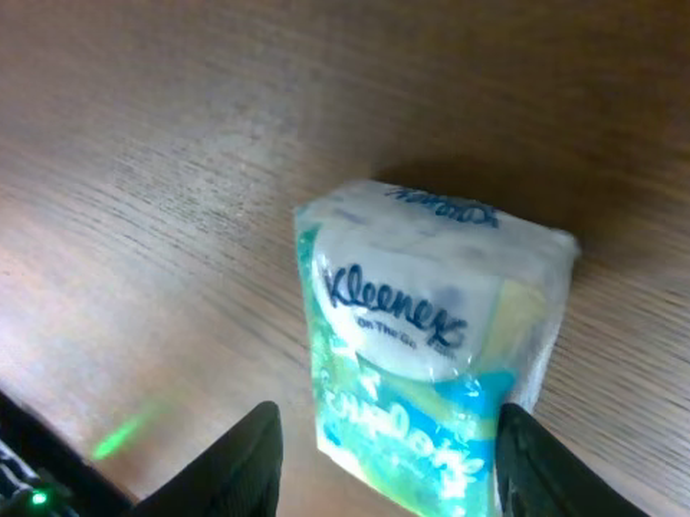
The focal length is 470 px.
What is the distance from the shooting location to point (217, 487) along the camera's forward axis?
6.3 centimetres

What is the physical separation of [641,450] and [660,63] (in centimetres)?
8.2

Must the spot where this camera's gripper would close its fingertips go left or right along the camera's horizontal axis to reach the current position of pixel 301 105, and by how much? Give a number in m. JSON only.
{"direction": "left", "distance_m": 0.018}

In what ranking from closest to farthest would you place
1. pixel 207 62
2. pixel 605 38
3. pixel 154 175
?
1. pixel 605 38
2. pixel 207 62
3. pixel 154 175

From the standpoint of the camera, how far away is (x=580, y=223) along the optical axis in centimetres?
8.5

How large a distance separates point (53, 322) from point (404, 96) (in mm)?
284

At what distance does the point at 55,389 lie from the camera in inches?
14.58

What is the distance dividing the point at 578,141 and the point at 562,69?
13 millimetres

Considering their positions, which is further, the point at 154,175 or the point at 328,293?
the point at 154,175

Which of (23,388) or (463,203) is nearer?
(463,203)

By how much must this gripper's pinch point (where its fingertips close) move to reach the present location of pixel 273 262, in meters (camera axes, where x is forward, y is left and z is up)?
(0.050, 0.029, 0.033)

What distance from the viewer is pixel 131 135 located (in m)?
0.158

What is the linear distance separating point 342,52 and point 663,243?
73 millimetres

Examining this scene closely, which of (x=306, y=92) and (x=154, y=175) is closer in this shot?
(x=306, y=92)

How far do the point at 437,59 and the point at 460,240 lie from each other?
0.035 metres

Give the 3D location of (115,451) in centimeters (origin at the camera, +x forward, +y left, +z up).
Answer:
(36.0, 16.9, -14.4)

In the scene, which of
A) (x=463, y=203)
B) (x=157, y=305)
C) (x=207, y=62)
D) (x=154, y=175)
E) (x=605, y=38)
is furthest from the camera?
(x=157, y=305)

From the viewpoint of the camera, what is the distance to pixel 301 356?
0.159 metres

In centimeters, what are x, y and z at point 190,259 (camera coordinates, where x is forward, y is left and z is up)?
(17.2, 5.5, 0.0)

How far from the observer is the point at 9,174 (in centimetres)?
23.0

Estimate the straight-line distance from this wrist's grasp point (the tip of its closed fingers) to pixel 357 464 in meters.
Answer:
0.014

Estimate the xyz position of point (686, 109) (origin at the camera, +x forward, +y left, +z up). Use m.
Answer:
(0.067, -0.053, 0.023)

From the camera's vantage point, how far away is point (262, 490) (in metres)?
0.083

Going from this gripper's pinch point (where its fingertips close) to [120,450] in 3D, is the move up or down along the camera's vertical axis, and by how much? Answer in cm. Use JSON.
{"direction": "down", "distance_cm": 10.4}

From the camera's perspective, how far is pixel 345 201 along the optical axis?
0.306 feet

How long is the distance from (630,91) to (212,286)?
142mm

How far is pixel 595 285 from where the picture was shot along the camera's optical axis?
0.088 metres
